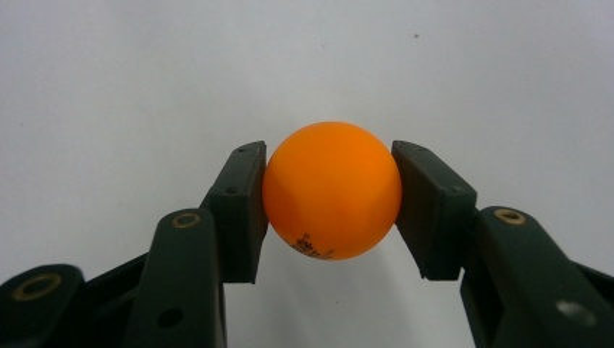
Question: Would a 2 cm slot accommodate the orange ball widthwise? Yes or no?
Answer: no

